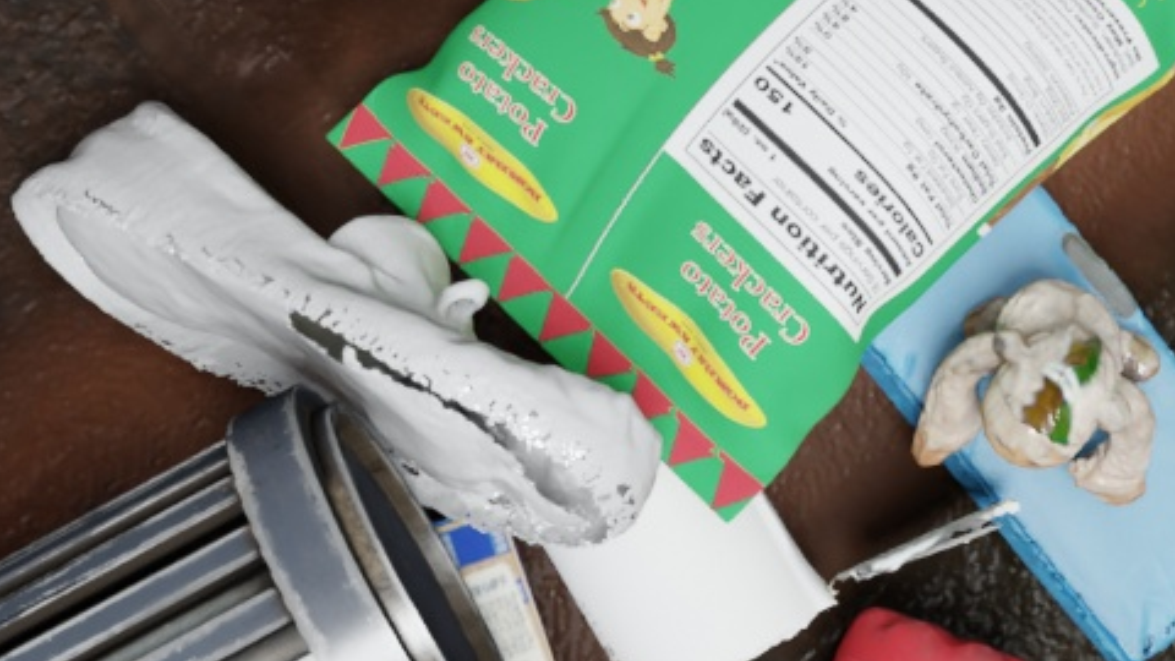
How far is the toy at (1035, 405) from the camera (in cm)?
73.8
